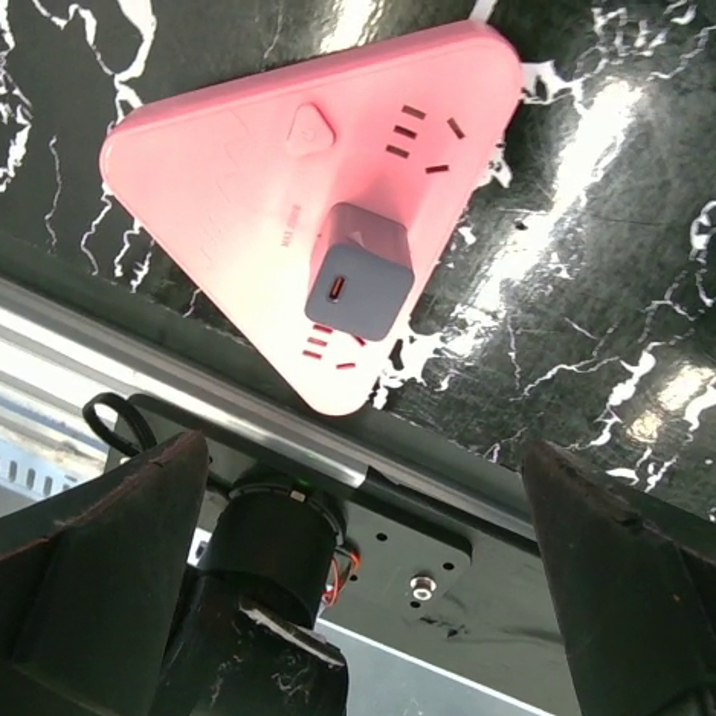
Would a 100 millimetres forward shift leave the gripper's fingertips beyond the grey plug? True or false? True
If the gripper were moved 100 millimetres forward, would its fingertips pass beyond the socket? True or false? True
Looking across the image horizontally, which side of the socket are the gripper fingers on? Right
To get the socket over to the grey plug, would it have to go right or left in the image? Right
